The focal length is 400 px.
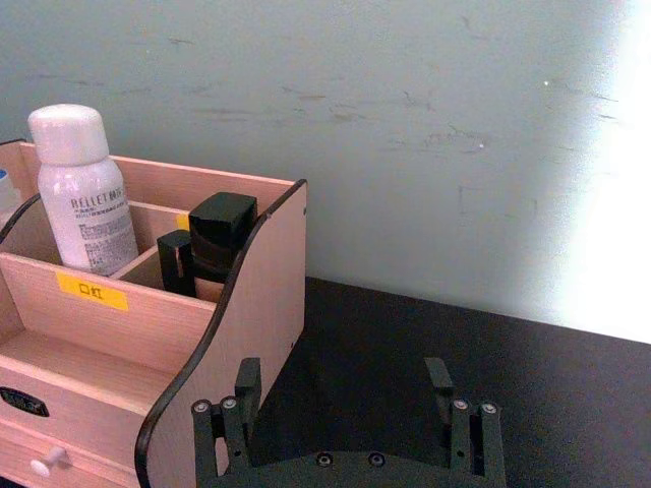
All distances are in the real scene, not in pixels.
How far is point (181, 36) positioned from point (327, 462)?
380 mm

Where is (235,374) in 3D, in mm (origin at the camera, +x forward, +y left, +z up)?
(227, 50, -74)

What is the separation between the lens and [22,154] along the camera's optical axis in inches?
14.11

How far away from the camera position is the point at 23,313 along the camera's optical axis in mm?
267

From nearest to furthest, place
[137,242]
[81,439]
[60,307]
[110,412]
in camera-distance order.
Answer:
[110,412], [81,439], [60,307], [137,242]

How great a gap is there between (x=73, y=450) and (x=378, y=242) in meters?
0.290

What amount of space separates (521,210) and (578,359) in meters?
0.133

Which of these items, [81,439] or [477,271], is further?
[477,271]

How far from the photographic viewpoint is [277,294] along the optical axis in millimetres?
272

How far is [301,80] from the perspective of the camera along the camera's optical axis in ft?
1.148

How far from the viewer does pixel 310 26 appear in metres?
0.328

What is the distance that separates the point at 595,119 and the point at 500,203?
0.302ft

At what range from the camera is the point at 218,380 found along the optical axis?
207mm

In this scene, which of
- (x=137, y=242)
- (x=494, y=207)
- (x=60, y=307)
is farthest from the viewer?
(x=494, y=207)

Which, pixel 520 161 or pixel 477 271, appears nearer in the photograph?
pixel 520 161

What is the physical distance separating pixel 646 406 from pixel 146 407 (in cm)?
34.2

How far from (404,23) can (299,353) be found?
10.74 inches

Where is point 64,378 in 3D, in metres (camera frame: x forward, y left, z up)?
(0.182, 0.119, -0.062)

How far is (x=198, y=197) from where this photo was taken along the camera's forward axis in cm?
31.8

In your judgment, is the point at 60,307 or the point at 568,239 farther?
the point at 568,239

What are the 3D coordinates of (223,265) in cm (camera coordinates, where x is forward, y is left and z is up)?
(22.3, 5.5, -1.2)

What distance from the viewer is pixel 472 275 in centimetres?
38.7

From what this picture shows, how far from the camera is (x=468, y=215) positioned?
1.188 feet
